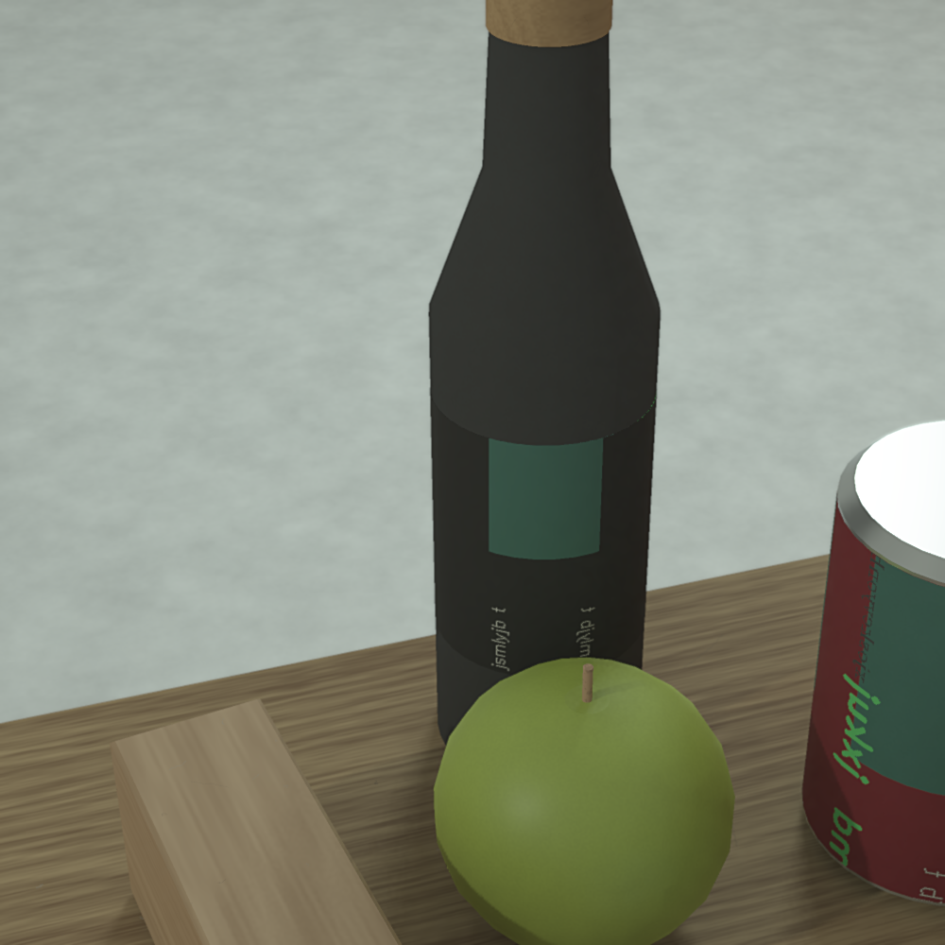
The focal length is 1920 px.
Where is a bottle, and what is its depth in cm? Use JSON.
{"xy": [541, 374], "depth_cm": 47.1}
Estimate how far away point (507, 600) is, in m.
0.511
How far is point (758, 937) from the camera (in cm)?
49.7
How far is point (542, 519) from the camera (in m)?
0.495
